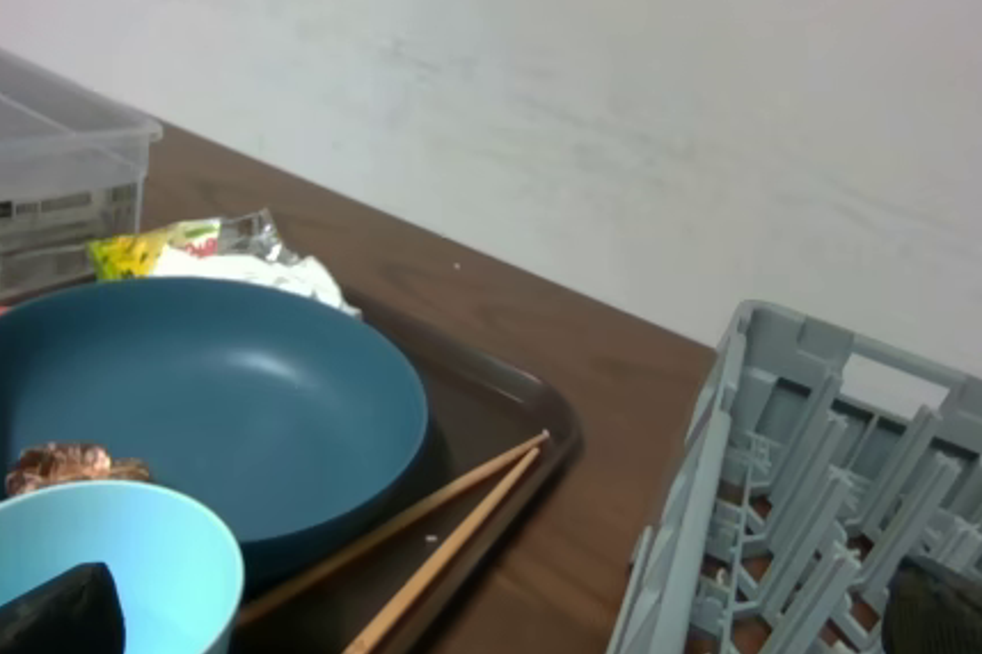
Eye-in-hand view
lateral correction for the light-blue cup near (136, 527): left
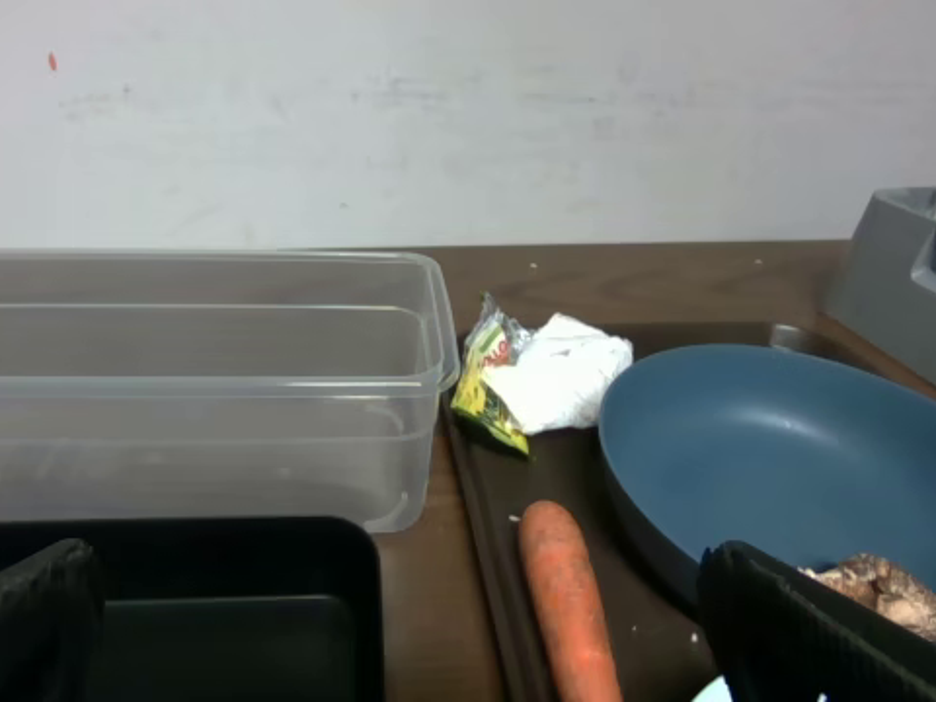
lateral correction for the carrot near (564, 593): right
